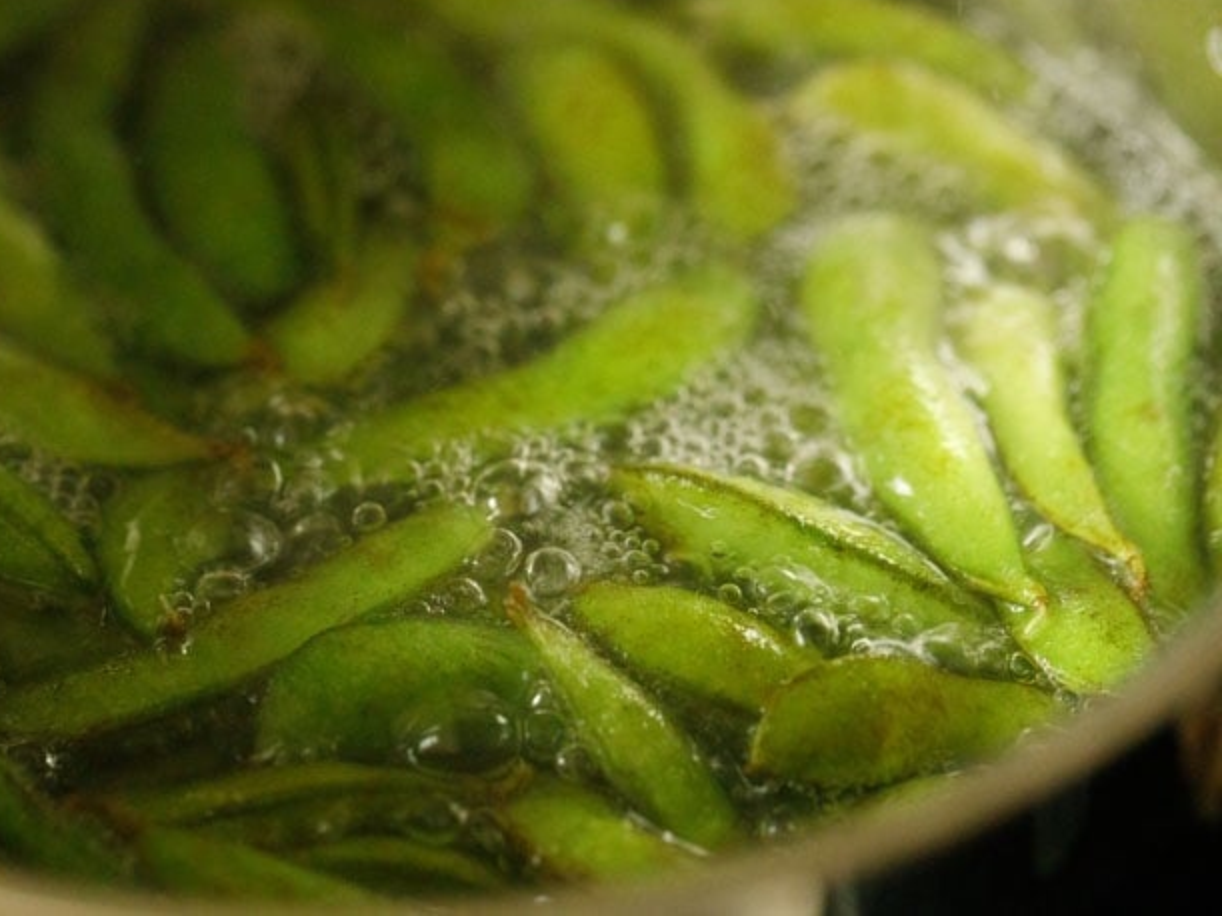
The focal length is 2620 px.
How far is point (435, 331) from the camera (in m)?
0.326
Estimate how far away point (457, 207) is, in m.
0.341
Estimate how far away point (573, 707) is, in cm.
27.7
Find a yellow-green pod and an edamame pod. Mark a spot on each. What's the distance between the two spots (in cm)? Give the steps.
Yellow-green pod: pixel (909, 397), depth ≈ 30.7 cm
Edamame pod: pixel (249, 631), depth ≈ 28.5 cm
Difference across the image ≈ 8.0 cm
Depth difference = 30.7 - 28.5 = 2.2 cm
Distance = √(difference across the image² + depth difference²) = √(8.0² + 2.2²) = 8.3 cm
